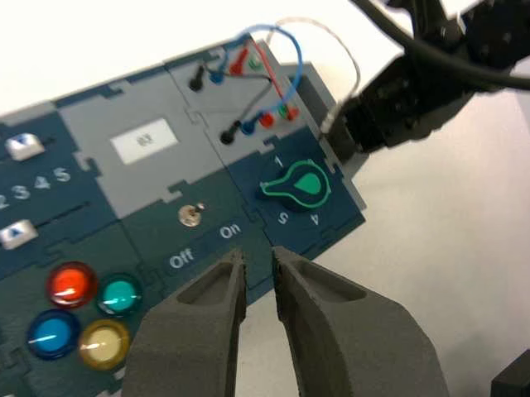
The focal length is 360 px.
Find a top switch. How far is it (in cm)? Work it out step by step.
Pixel: (25, 146)
Edges: (9, 152), (38, 139)
Span in pixels = √((38 − 9)² + (152 − 139)²) = 32 px
Physical span ≈ 2.1 cm
Distance from the camera = focal length × physical span / span in pixels = 360 × 2.1 / 32 = 23.6 cm
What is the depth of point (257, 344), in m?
0.37
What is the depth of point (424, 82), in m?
0.26
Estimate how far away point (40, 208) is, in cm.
25.7
